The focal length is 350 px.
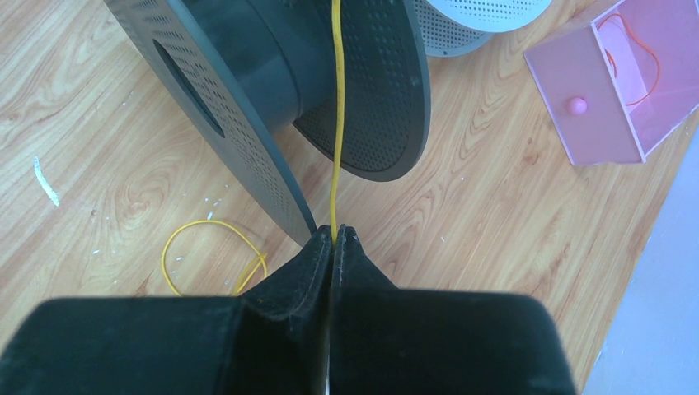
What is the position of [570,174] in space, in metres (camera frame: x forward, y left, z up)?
(0.418, -0.268, 0.026)

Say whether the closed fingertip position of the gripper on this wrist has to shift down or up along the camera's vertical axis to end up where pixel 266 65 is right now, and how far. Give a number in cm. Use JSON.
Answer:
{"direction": "up", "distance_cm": 7.4}

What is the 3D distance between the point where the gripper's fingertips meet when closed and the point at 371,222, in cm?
17.7

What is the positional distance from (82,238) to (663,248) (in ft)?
2.09

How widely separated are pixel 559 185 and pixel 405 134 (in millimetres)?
334

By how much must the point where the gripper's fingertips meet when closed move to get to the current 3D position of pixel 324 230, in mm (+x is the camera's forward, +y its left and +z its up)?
(-10, 2, 4)

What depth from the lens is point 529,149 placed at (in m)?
0.39

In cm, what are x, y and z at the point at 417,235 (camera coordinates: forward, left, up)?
(34.2, -6.9, -3.9)

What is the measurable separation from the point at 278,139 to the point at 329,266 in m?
0.20

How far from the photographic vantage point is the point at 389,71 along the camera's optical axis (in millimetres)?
139

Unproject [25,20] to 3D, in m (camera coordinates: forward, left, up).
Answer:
(0.228, 0.207, 0.114)

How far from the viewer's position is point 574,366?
43.1cm

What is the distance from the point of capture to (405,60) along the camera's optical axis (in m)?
0.13

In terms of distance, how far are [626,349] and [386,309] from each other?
0.55m

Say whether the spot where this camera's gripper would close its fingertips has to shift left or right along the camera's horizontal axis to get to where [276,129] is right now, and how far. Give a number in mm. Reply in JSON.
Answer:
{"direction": "left", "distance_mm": 27}

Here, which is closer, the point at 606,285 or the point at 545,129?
the point at 545,129

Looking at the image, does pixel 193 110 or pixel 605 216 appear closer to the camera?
pixel 193 110

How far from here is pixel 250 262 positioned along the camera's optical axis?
0.937ft

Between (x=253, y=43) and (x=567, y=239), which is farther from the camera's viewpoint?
(x=567, y=239)

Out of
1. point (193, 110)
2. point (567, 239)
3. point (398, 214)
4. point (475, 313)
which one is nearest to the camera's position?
point (475, 313)

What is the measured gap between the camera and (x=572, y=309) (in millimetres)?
426

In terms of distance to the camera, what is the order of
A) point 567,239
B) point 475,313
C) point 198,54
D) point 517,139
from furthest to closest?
point 567,239, point 517,139, point 198,54, point 475,313

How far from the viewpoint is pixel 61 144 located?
0.24m

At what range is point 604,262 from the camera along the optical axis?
44.6 centimetres

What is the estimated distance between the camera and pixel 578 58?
0.34 meters

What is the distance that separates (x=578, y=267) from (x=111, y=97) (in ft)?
1.67

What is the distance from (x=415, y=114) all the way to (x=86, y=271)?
0.25 meters
